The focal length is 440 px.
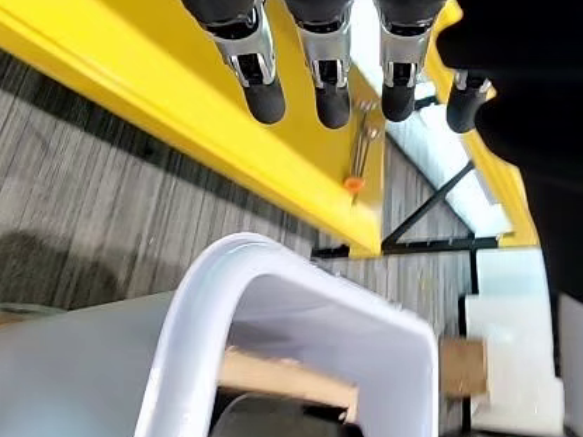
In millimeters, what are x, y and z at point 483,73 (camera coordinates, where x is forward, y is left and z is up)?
(62, -28, 22)

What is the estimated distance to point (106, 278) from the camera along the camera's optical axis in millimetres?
706

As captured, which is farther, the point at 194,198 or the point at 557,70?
the point at 194,198

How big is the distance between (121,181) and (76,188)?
0.07 metres

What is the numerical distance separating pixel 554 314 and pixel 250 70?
12.7 centimetres

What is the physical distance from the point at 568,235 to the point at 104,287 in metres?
0.72

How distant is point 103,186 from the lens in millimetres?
723

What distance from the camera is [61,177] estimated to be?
680mm

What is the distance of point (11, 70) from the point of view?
2.148ft

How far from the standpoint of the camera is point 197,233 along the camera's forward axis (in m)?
0.84

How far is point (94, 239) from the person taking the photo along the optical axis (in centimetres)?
70.1

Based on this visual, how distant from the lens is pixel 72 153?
696mm

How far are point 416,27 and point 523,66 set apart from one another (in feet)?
0.31

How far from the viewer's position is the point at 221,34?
0.444ft

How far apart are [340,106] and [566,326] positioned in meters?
0.14

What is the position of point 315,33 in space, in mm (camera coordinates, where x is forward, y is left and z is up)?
(152, -8, 64)

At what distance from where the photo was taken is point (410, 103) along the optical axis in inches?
7.43

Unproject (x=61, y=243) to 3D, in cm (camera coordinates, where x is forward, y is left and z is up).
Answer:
(66.8, 31.4, -3.5)

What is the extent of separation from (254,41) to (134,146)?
67.3 cm
